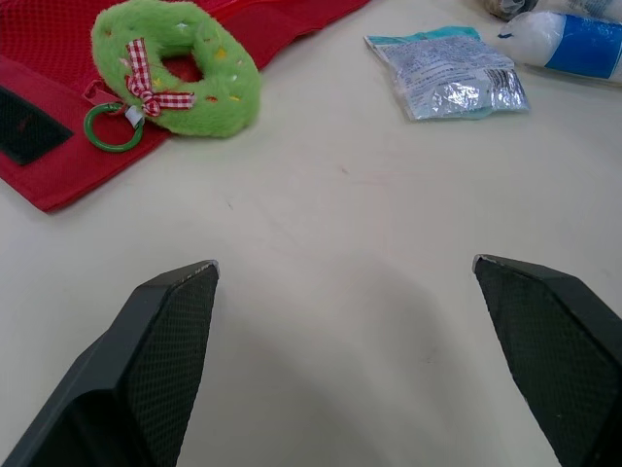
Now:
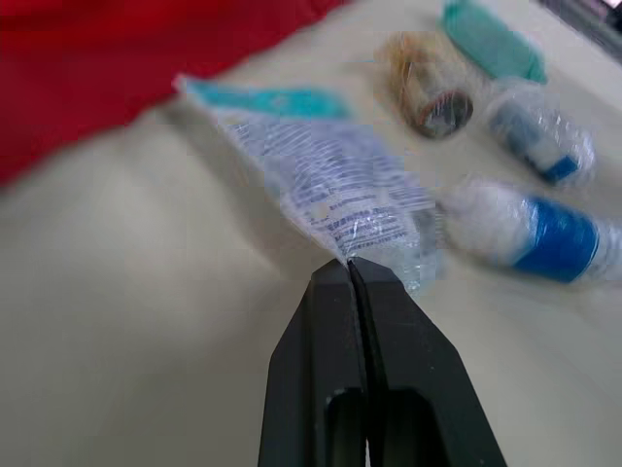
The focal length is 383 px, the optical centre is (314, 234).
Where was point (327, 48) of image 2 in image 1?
out of view
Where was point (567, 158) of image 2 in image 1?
out of view
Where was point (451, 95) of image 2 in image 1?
out of view
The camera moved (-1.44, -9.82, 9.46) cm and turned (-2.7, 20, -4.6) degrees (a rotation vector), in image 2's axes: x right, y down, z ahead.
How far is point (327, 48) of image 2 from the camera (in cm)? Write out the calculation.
In image 1: out of view, so can't triangulate
Depth ≈ 20.7 cm
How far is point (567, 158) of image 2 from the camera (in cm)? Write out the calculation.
In image 1: out of view, so can't triangulate
Depth ≈ 22.1 cm
